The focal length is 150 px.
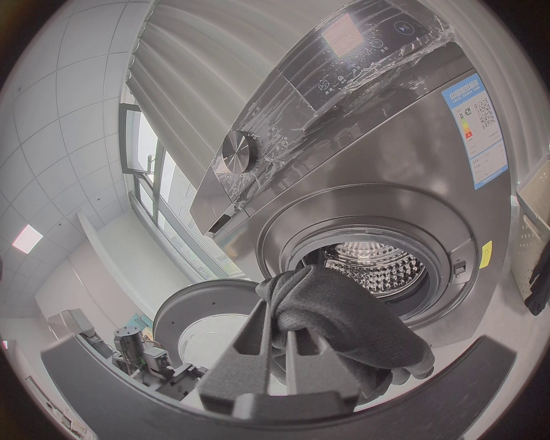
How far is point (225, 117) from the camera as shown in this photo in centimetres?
68.4

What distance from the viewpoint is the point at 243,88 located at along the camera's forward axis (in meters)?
0.563

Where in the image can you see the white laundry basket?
(532, 229)

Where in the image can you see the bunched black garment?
(344, 320)

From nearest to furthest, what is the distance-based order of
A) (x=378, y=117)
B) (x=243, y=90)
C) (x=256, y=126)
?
(x=378, y=117) → (x=256, y=126) → (x=243, y=90)

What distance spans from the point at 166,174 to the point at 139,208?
75.19 inches

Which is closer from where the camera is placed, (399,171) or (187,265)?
(399,171)

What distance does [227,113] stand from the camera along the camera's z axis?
0.668 m

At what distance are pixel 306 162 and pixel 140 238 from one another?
161.53 inches

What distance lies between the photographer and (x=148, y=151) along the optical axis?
5.211 ft

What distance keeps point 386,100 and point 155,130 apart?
159.8 cm

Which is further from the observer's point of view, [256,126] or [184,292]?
[184,292]

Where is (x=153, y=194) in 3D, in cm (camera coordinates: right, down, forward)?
(-222.4, -44.7, 221.5)

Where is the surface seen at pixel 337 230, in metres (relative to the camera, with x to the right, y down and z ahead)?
(0.089, 0.016, 0.205)

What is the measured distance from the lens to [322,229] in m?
0.221

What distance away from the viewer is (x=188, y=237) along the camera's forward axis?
93.71 inches

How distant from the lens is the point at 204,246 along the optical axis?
240.9 cm

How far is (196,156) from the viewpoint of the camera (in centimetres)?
92.4

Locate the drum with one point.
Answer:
[375,267]

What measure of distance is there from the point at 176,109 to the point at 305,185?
117.7 cm
